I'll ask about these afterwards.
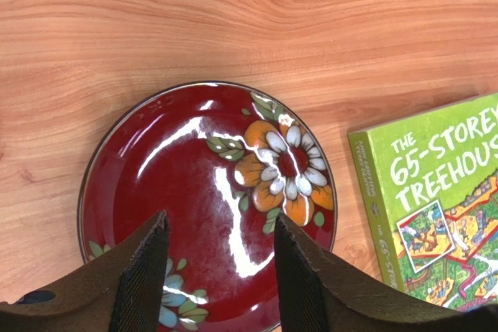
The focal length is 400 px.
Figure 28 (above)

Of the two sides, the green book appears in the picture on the right.
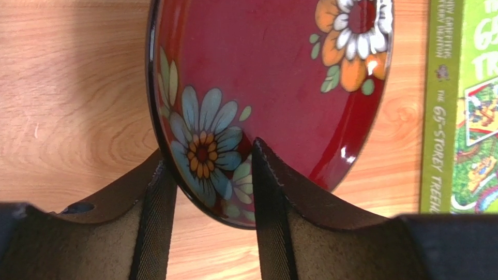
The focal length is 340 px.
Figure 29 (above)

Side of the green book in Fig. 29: right.
